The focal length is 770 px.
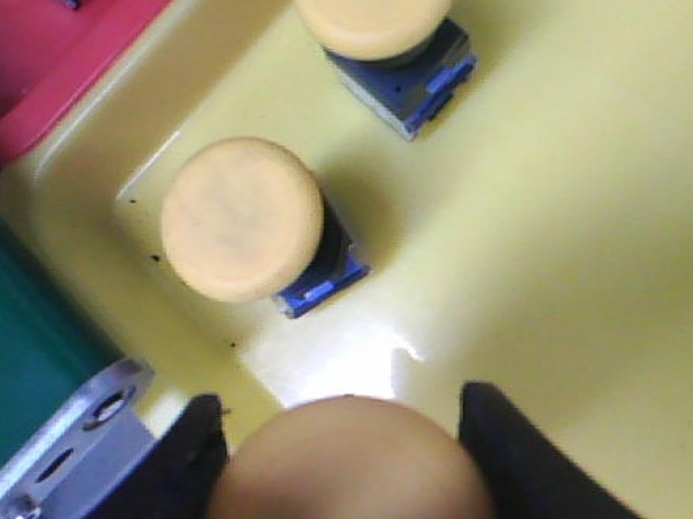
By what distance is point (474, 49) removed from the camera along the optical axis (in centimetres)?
24.7

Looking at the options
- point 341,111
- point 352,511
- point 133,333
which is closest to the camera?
point 352,511

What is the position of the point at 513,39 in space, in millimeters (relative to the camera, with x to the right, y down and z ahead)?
(53, -70, 244)

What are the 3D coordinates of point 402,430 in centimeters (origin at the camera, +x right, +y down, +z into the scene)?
(0.7, 2.1, 9.6)

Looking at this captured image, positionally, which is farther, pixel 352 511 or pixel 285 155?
pixel 285 155

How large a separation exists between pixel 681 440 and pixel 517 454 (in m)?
0.154

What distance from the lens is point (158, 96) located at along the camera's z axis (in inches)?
9.85

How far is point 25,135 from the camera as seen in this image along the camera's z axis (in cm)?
23.7

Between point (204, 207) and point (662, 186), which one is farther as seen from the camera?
point (662, 186)

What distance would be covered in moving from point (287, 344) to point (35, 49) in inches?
5.55

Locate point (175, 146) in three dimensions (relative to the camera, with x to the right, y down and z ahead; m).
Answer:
(-0.058, -0.039, 0.262)

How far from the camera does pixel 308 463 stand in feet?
0.306

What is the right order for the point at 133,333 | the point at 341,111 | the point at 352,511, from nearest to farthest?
the point at 352,511, the point at 133,333, the point at 341,111

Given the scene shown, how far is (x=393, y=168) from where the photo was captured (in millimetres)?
247

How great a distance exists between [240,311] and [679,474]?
139 millimetres

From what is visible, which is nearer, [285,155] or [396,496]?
[396,496]

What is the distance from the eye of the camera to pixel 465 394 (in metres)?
0.112

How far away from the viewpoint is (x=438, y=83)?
0.215 m

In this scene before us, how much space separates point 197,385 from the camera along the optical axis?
22.9 centimetres

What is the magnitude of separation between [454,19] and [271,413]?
0.455ft

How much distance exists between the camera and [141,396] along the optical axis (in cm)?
20.8

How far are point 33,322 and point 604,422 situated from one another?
6.28 inches

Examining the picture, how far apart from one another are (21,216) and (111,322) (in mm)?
46
